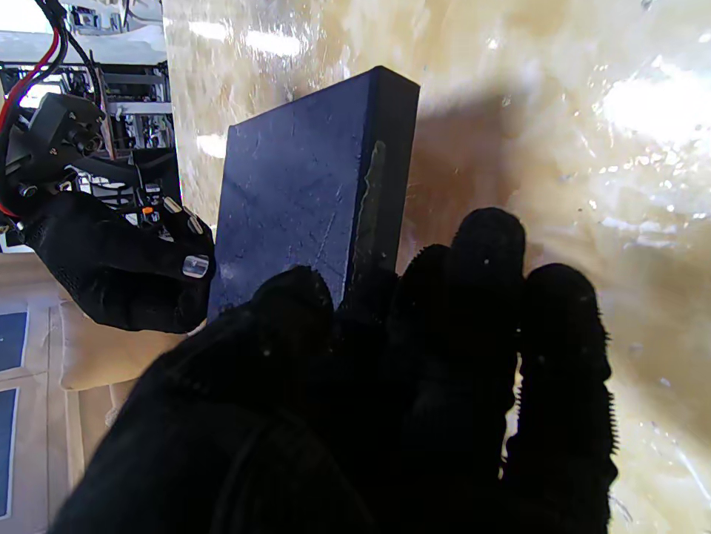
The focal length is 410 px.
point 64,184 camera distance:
28 cm
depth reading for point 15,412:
53 cm
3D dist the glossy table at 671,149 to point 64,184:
35 cm
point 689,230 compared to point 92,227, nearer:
point 689,230
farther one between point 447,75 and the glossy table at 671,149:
point 447,75
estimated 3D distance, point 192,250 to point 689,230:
24 cm
